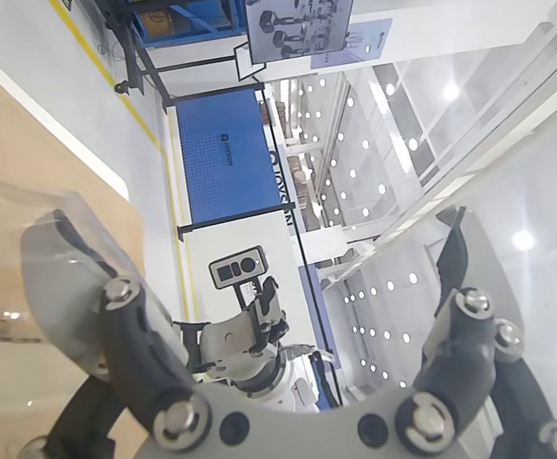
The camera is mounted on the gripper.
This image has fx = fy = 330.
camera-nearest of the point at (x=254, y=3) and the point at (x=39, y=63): The point at (x=39, y=63).
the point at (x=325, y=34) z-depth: 2.39 m.
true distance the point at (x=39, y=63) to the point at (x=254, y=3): 1.33 m.
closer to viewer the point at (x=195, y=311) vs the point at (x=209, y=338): The point at (x=209, y=338).
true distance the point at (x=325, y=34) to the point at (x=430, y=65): 3.06 m.
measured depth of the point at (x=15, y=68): 1.30 m.
